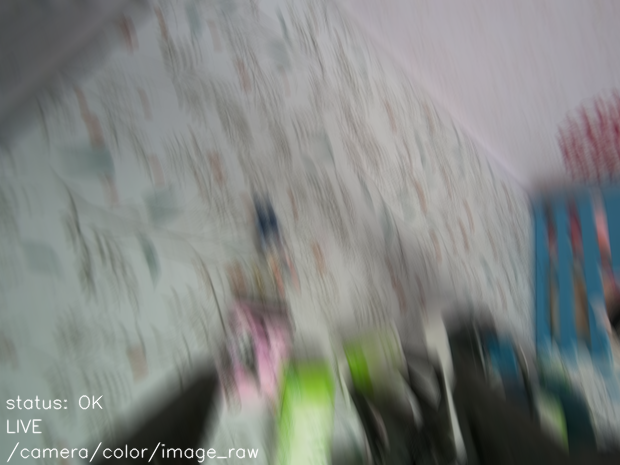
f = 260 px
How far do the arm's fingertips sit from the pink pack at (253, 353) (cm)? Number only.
16
